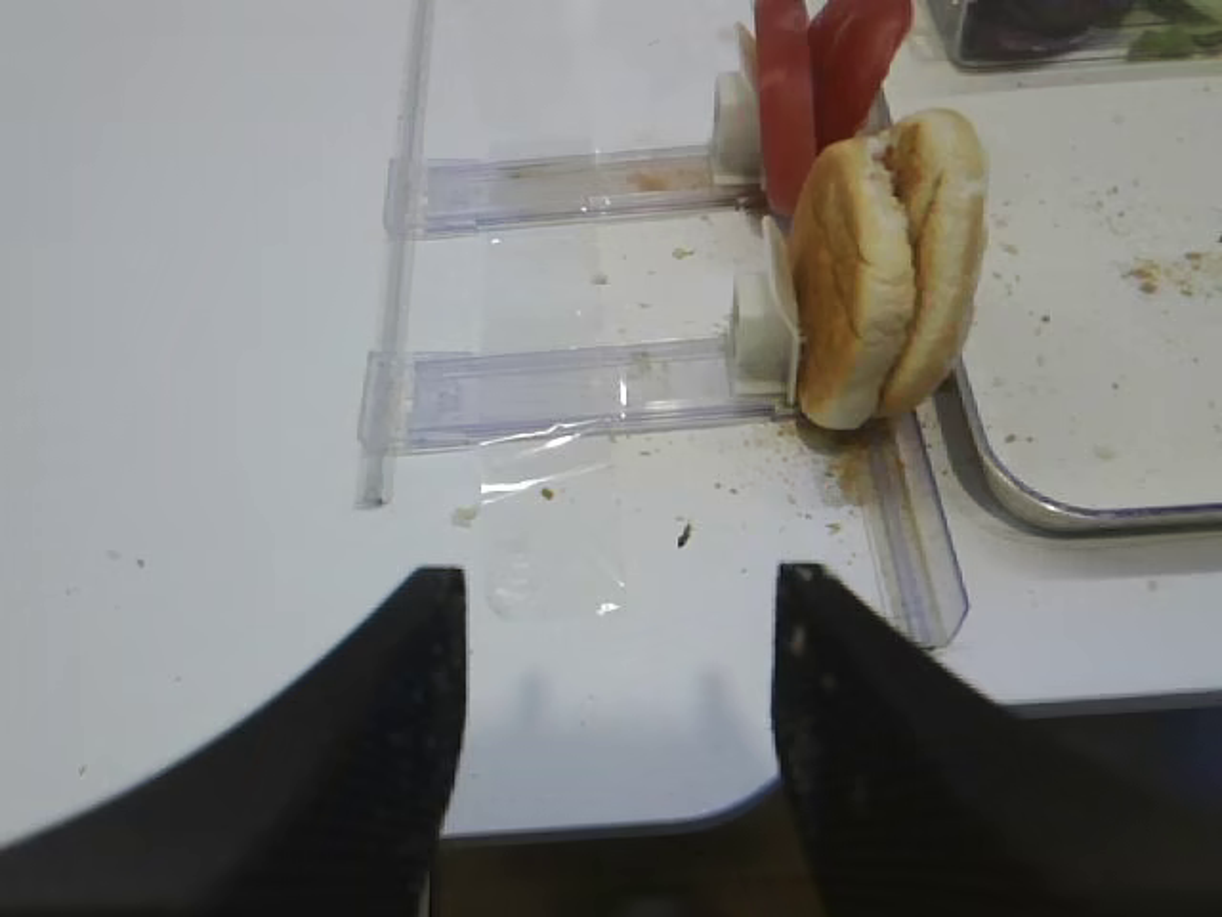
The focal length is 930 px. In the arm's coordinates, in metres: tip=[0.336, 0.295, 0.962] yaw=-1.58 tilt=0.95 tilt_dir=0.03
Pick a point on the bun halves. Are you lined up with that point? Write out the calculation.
Bun halves: at (884, 268)
Spot straight below the gripper: (642, 836)
Gap right in the picture ≈ 0.069 m
Gap up in the picture ≈ 0.126 m
Picture right, in the arm's axes = (cos(yaw), sin(yaw)) = (cos(-1.58), sin(-1.58)) = (-0.009, -1.000)
Picture up, in the arm's axes = (-sin(yaw), cos(yaw)) = (1.000, -0.009)
Move = gap right × picture right + gap up × picture up = 0.069 × (-0.009, -1.000) + 0.126 × (1.000, -0.009) = (0.125, -0.070) m
Goal = tip + move = (0.336, 0.295) + (0.125, -0.070) = (0.461, 0.225) m
Length of the move = √(0.125² + (-0.070)²) = 0.143 m
Lined up (within 0.02 m)? 0.143 ≥ 0.02, so no
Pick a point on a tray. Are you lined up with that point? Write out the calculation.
Tray: at (1068, 505)
Spot straight below the gripper: (642, 836)
Gap right in the picture ≈ 0.135 m
Gap up in the picture ≈ 0.093 m
Picture right, in the arm's axes = (cos(yaw), sin(yaw)) = (cos(-1.58), sin(-1.58)) = (-0.009, -1.000)
Picture up, in the arm's axes = (-sin(yaw), cos(yaw)) = (1.000, -0.009)
Move = gap right × picture right + gap up × picture up = 0.135 × (-0.009, -1.000) + 0.093 × (1.000, -0.009) = (0.092, -0.136) m
Goal = tip + move = (0.336, 0.295) + (0.092, -0.136) = (0.428, 0.159) m
Length of the move = √(0.092² + (-0.136)²) = 0.164 m
Lined up (within 0.02 m)? 0.164 ≥ 0.02, so no
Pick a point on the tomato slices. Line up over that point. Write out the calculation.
Tomato slices: at (810, 75)
Spot straight below the gripper: (642, 836)
Gap right in the picture ≈ 0.063 m
Gap up in the picture ≈ 0.226 m
Picture right, in the arm's axes = (cos(yaw), sin(yaw)) = (cos(-1.58), sin(-1.58)) = (-0.009, -1.000)
Picture up, in the arm's axes = (-sin(yaw), cos(yaw)) = (1.000, -0.009)
Move = gap right × picture right + gap up × picture up = 0.063 × (-0.009, -1.000) + 0.226 × (1.000, -0.009) = (0.225, -0.065) m
Goal = tip + move = (0.336, 0.295) + (0.225, -0.065) = (0.561, 0.230) m
Length of the move = √(0.225² + (-0.065)²) = 0.234 m
Lined up to begin with (within 0.02 m)? 0.234 ≥ 0.02, so no
